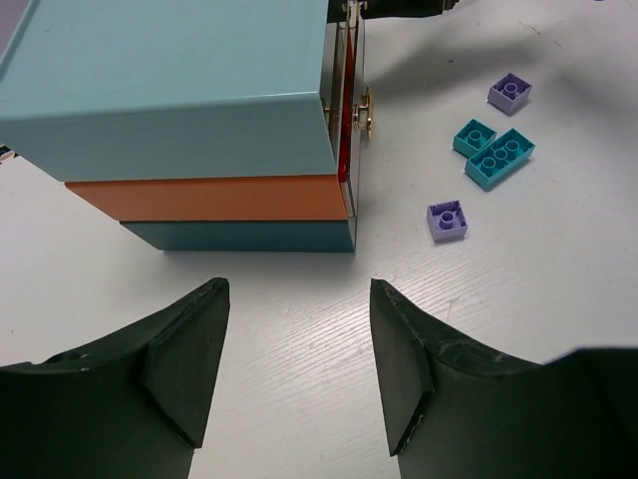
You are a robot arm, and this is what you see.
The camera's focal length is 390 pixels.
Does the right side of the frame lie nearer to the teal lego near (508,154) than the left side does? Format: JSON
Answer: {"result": "yes"}
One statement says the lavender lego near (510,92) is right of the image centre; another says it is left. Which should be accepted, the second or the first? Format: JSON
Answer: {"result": "the first"}
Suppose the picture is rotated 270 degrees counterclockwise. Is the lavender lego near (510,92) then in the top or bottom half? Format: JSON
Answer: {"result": "bottom"}
